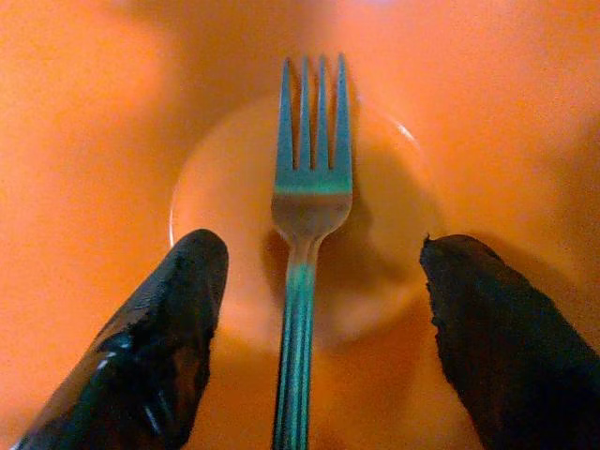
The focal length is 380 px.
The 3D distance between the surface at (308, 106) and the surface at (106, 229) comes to 3.0 inches.
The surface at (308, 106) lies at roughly 4.8 inches from the camera.
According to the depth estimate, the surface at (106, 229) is 4.9 inches from the camera.
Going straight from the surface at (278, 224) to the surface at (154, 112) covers 2.3 inches.
